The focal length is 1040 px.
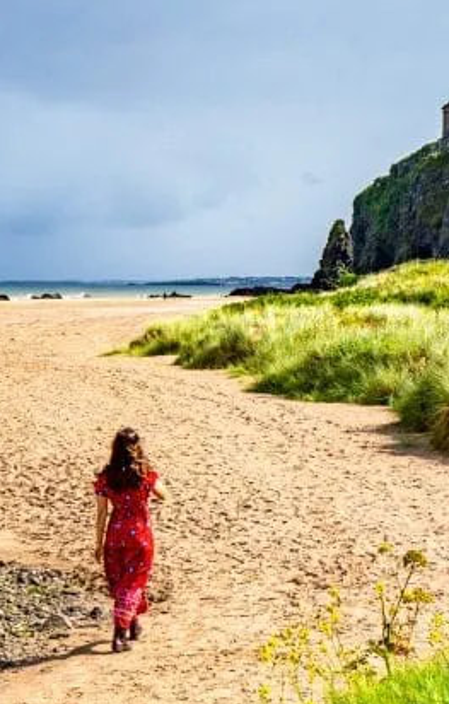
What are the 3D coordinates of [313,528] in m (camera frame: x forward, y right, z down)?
(10.14, 0.87, 1.72)

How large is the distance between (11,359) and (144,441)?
1275cm

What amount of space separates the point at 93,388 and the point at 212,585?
1171 centimetres

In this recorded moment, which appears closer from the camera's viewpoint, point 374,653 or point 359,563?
point 374,653

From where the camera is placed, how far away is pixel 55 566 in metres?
9.61

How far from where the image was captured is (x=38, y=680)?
6.90 meters

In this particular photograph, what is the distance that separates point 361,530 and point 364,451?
4.13 metres

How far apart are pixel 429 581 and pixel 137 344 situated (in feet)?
74.3

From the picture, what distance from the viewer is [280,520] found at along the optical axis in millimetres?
10537

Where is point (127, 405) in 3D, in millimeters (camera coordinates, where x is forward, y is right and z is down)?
(17905, -1625, 912)

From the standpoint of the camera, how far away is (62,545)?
10228 mm

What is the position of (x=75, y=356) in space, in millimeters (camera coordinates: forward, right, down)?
(28695, -3979, 118)

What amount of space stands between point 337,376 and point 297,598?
11.7 metres

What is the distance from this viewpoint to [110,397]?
62.1 ft

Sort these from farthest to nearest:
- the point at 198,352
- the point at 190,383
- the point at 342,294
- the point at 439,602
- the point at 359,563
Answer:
the point at 342,294, the point at 198,352, the point at 190,383, the point at 359,563, the point at 439,602

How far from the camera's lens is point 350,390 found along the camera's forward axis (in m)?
18.9

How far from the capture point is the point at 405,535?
9654mm

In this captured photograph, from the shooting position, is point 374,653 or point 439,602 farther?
point 439,602

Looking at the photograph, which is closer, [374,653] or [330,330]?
[374,653]

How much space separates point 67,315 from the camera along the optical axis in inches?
2321

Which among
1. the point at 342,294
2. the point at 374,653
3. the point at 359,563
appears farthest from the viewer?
the point at 342,294

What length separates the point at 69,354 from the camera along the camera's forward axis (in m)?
29.3

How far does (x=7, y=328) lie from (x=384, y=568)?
37.6 m
